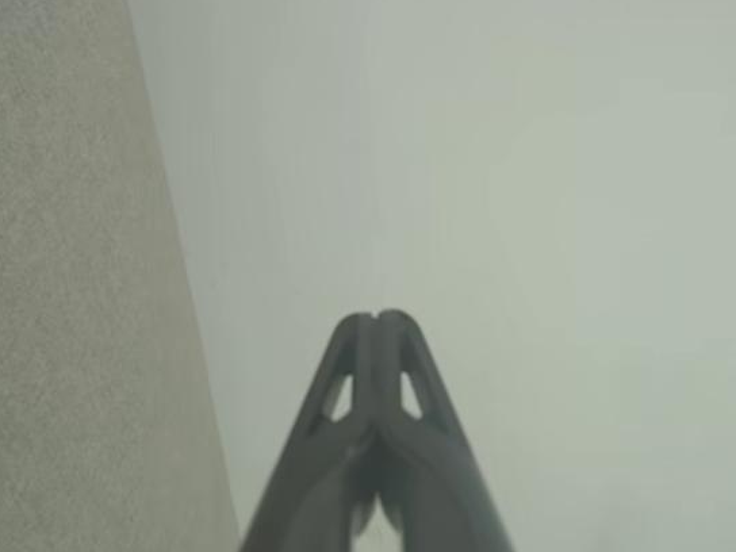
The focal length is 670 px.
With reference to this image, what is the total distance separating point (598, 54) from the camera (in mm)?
540

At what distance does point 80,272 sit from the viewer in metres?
0.271

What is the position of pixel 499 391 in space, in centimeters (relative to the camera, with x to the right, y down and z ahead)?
(14.8, 13.0, 73.4)

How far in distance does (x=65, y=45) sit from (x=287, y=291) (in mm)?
439

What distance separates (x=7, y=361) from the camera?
0.225 metres

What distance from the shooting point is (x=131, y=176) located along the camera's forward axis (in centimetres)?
31.9

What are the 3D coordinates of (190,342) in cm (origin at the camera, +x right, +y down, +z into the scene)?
(-10.6, 4.0, 39.9)

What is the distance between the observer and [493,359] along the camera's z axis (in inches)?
28.04

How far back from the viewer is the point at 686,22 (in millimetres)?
520

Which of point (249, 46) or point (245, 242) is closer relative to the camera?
point (249, 46)

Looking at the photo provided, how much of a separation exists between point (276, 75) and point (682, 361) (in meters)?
0.505

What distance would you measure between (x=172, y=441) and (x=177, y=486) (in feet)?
0.095

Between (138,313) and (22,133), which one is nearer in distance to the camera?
(22,133)

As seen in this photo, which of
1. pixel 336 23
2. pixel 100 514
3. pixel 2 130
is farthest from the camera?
pixel 336 23

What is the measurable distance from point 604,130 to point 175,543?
0.466 m

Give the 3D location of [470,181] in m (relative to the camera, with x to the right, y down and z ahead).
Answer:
(0.094, -0.087, 0.608)

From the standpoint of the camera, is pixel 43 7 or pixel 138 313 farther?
pixel 138 313

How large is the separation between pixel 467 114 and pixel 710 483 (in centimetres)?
53.1

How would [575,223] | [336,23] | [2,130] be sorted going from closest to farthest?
[2,130] → [336,23] → [575,223]

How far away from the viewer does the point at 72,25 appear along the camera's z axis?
269 mm

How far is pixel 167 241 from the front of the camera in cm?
36.2

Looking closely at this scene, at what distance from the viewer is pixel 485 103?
0.568 m

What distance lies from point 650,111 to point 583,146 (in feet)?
0.204
